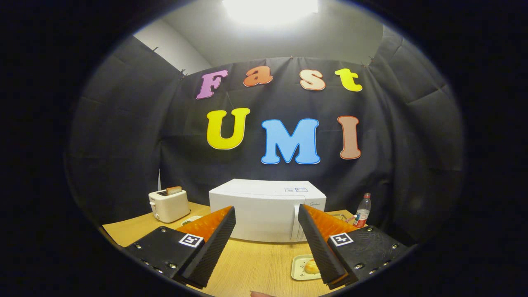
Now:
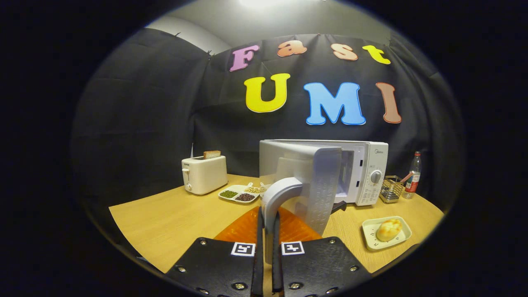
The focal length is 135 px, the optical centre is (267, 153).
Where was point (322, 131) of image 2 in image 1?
[276, 170]
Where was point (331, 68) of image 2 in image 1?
[294, 101]
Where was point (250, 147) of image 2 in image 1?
[210, 180]
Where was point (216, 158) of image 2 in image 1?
[178, 194]
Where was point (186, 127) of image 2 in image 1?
[154, 154]
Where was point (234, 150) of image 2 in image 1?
[196, 181]
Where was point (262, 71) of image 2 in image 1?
[225, 103]
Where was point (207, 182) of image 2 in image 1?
[171, 214]
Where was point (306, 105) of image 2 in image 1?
[262, 144]
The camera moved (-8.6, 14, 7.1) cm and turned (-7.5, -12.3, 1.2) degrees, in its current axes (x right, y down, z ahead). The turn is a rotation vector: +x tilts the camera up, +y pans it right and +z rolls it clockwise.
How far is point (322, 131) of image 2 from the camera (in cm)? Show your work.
Same point in image 1: (276, 170)
Lens distortion: too large to triangulate
Depth ≈ 67.0 cm
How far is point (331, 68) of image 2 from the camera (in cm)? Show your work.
Same point in image 1: (294, 101)
Lens distortion: too large to triangulate
Depth ≈ 60.8 cm
